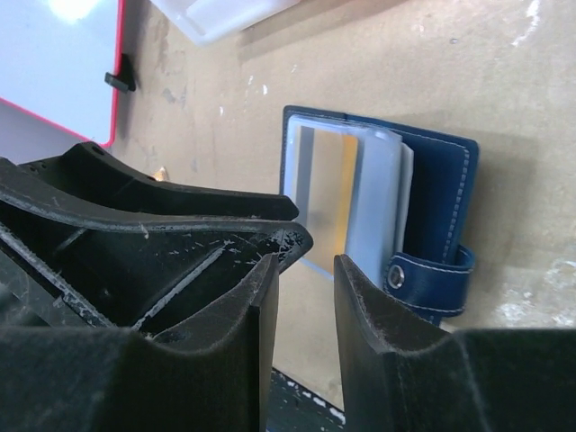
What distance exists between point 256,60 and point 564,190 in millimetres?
227

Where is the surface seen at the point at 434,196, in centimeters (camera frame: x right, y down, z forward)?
(6.1, -0.8, 15.9)

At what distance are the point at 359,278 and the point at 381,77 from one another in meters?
0.132

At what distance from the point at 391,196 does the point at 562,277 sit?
7.5cm

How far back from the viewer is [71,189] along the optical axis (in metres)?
0.196

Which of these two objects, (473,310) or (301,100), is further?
(301,100)

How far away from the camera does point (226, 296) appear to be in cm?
10.2

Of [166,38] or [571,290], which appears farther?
[166,38]

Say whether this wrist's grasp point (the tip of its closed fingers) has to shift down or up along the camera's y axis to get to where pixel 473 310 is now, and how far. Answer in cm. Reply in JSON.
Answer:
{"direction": "down", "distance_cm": 2.7}

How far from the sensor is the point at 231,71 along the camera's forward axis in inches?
12.88

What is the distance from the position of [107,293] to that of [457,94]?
16.9 cm

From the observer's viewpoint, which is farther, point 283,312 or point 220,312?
point 283,312

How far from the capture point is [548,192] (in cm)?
14.7

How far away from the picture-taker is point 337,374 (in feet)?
0.892

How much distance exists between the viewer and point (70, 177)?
0.202m

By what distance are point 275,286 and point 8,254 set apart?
0.092 m

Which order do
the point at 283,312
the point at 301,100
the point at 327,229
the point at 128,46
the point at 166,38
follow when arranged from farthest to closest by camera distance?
the point at 128,46
the point at 166,38
the point at 283,312
the point at 301,100
the point at 327,229

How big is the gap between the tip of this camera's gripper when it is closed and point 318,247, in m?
0.097

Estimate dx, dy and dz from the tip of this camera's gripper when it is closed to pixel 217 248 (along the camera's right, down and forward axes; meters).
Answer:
(-0.035, -0.005, 0.008)

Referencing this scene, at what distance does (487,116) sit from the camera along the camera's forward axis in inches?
6.39

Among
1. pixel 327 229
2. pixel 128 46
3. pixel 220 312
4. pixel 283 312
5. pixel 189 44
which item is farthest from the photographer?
pixel 128 46

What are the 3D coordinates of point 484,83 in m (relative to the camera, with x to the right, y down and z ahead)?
(0.084, -0.056, 0.162)

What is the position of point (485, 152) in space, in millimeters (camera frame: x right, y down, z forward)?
(86, -28, 165)

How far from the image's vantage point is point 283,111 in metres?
0.268

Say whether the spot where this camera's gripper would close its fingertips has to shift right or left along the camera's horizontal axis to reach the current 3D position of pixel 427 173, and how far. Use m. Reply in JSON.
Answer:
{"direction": "right", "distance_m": 0.052}

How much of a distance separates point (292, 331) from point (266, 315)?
0.214m

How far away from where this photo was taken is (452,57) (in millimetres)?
172
